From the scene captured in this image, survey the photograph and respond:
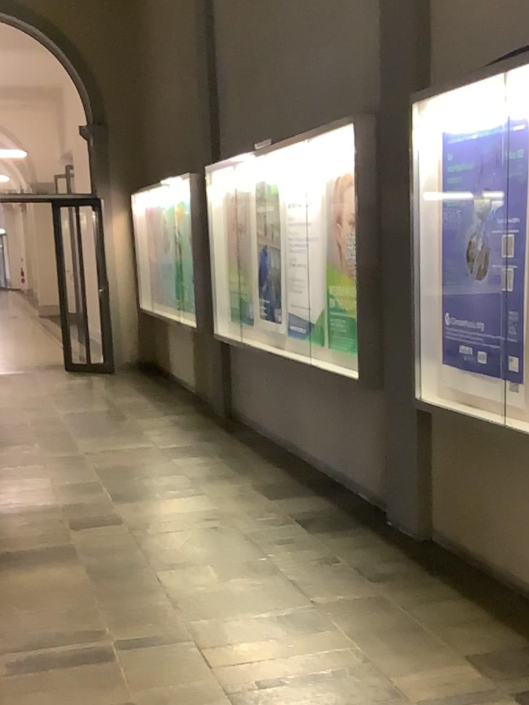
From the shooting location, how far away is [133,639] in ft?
14.0

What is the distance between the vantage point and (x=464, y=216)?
4.72 meters

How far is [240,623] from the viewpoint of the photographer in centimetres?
439

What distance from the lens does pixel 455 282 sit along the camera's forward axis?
15.8 feet

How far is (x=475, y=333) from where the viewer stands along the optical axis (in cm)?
475

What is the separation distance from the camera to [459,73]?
4861 millimetres

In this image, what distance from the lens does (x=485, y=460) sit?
4.92m
